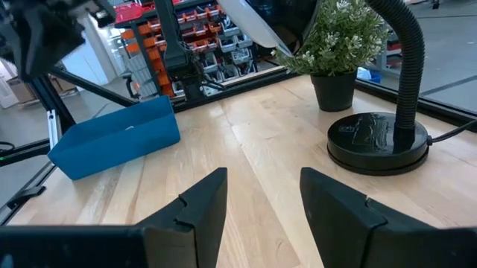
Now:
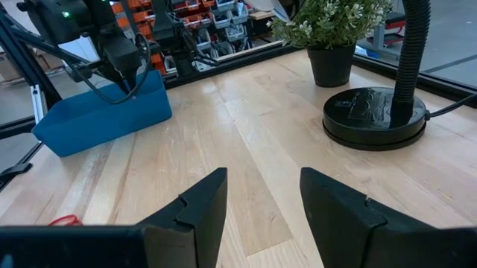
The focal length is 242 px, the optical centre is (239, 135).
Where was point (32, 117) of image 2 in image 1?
[46, 141]
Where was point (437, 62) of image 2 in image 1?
[440, 82]
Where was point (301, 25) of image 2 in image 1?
[304, 55]
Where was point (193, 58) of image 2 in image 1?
[201, 83]
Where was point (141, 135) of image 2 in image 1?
[150, 159]
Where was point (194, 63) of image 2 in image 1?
[201, 88]
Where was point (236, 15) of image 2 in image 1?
[242, 39]
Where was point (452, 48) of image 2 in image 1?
[455, 68]
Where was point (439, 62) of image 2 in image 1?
[441, 82]
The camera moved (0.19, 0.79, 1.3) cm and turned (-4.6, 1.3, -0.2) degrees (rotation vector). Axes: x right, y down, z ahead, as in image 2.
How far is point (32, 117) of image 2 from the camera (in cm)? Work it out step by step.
Same point in image 1: (46, 141)
Lens distortion: small
Without the rotation = (46, 141) rotated by (4.6, -1.3, 0.2) degrees = (37, 121)
Disparity in x = 37 - 32 = 5 px, too small to triangulate
Estimated depth ≈ 65.1 cm
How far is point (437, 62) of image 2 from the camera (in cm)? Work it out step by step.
Same point in image 1: (440, 82)
Lens distortion: small
Without the rotation = (440, 82) rotated by (4.6, -1.3, 0.2) degrees = (435, 63)
Disparity in x = 435 - 437 = -2 px, too small to triangulate
Estimated depth ≈ 228.1 cm
